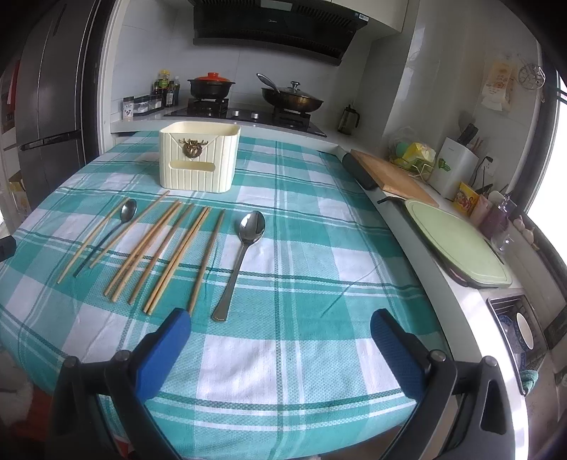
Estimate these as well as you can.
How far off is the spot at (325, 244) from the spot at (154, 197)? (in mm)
346
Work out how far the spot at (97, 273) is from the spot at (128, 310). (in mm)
89
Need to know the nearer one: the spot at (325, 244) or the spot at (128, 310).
spot at (128, 310)
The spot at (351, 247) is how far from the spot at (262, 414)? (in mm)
316
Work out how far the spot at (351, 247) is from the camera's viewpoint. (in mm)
391
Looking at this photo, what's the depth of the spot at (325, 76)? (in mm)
1048
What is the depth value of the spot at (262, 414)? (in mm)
158
